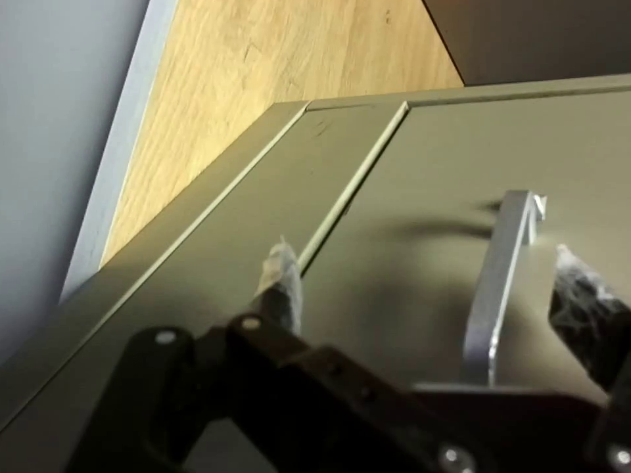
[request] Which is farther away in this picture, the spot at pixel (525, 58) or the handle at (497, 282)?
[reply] The spot at pixel (525, 58).
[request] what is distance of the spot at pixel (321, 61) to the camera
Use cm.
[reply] 50.8 cm.
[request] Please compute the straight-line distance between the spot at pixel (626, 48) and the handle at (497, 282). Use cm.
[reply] 77.0 cm.
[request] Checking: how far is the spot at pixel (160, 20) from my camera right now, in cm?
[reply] 33.7 cm.
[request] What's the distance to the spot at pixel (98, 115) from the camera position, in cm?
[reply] 33.3 cm.
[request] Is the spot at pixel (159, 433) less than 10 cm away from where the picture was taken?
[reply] Yes.
